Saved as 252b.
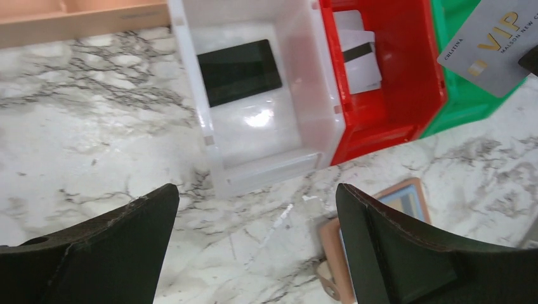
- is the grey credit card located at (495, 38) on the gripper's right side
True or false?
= true
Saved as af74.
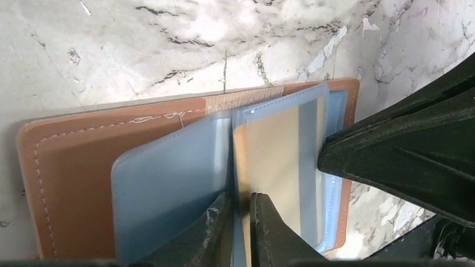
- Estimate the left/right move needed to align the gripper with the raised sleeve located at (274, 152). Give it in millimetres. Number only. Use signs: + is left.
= -14
